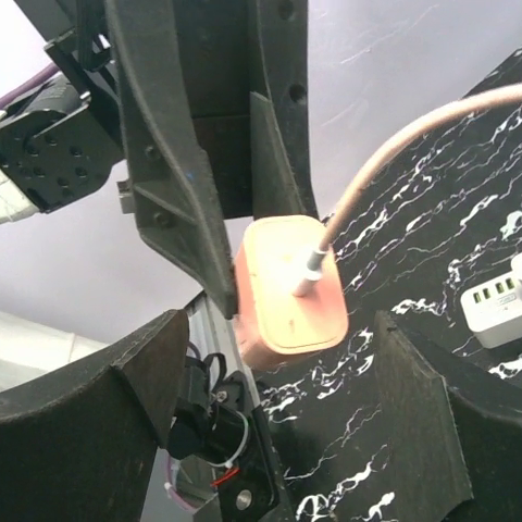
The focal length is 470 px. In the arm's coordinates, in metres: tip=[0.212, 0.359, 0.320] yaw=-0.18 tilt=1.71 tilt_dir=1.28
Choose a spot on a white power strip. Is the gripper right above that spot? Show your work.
White power strip: at (510, 305)
Where the gripper would land: (277, 321)
Error right in the image ≈ 0.050 m
Error up in the image ≈ 0.186 m
Image right, in the arm's axes = (cos(yaw), sin(yaw)) = (cos(-0.18), sin(-0.18)) = (0.984, -0.179)
Image up, in the arm's axes = (-sin(yaw), cos(yaw)) = (0.179, 0.984)
Move = error right × image right + error up × image up = 0.050 × (0.984, -0.179) + 0.186 × (0.179, 0.984) = (0.082, 0.174) m
New position = tip + move = (0.212, 0.359) + (0.082, 0.174) = (0.294, 0.533) m
Distance to move = √(0.082² + 0.174²) = 0.192 m
Lined up (within 0.02 m)? 0.192 ≥ 0.02, so no
